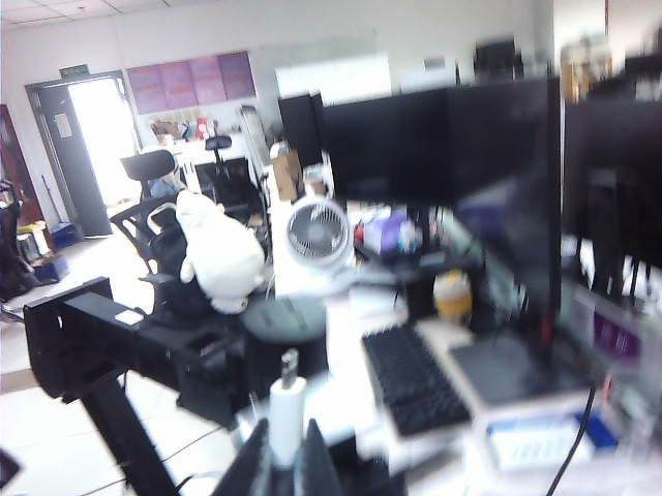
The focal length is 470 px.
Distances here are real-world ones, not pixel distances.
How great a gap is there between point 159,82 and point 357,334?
4.787 m

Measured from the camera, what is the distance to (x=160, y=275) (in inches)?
84.33

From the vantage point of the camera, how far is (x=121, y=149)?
515.6 cm

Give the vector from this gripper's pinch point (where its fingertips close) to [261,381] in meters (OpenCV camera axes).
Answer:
(-0.044, 0.058, 0.234)

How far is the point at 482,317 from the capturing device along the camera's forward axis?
1161 millimetres

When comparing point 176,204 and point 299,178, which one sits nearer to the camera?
point 176,204

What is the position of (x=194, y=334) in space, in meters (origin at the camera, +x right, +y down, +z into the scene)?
(-0.129, 0.080, 0.428)

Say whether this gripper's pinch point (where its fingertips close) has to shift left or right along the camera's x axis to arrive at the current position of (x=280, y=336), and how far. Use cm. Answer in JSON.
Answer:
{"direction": "left", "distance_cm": 2.8}

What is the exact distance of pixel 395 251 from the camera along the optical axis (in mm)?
1374

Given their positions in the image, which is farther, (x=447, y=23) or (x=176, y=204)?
(x=447, y=23)

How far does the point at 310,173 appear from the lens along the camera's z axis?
2519 mm

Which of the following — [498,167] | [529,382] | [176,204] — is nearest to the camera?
[498,167]

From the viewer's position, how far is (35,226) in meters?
4.632

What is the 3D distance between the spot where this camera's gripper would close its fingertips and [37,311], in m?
0.506

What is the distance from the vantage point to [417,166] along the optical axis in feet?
4.081

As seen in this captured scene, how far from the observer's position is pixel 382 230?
1.386 metres

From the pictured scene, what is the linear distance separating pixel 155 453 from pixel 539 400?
0.659 metres

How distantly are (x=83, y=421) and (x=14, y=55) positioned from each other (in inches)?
181.06

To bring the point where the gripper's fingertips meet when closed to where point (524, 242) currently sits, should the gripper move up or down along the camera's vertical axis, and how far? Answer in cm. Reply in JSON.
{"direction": "up", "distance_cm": 4.4}

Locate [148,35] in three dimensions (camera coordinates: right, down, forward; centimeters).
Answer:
(-199.4, -223.1, 499.9)

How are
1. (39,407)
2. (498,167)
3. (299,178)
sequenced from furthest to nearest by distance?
(299,178) → (39,407) → (498,167)

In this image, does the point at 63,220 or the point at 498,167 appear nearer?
the point at 498,167

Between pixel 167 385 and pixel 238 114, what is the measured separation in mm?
5080

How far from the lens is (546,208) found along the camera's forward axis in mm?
617

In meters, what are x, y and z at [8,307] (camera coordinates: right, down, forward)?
(-2.543, 0.473, 3.656)

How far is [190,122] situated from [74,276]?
6.663 feet

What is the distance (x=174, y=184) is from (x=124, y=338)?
226.4cm
